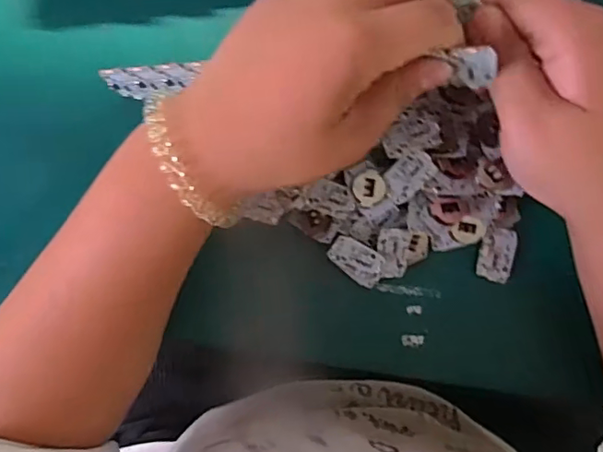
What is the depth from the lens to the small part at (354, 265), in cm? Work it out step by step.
Edge pixels: (331, 243), (381, 278)
Actual size across the view ~ 3.4 cm
Apparent size = sqrt((381 - 331)**2 + (278 - 243)**2) = 61 px
Focal length ~ 530 px
Depth = focal length * actual size / apparent size = 530 * 3.4 / 61 = 29.5 cm
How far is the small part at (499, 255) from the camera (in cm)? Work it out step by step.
Edge pixels: (503, 228), (491, 282)
Actual size across the view ~ 3.2 cm
Apparent size = sqrt((503 - 491)**2 + (282 - 228)**2) = 55 px
Depth = focal length * actual size / apparent size = 530 * 3.2 / 55 = 30.8 cm
